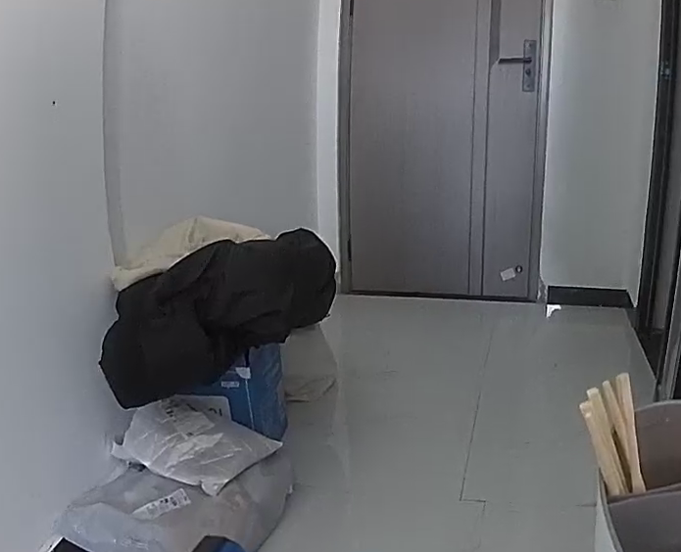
Tell me the distance from the viewpoint to pixel (197, 461). I need it in feet. Digits only. -> 3.6
Is pixel (340, 306) nearer to the point the photo was taken from than pixel (414, 411)? Yes or no? -> no
the depth at pixel (184, 532)? I need it in feet. Digits only. -> 3.1
Now determine: pixel (124, 153) or pixel (606, 327), which is farther from the camera? -> pixel (606, 327)
depth of pixel (405, 371)
I need it in feet. Digits only. -> 6.0
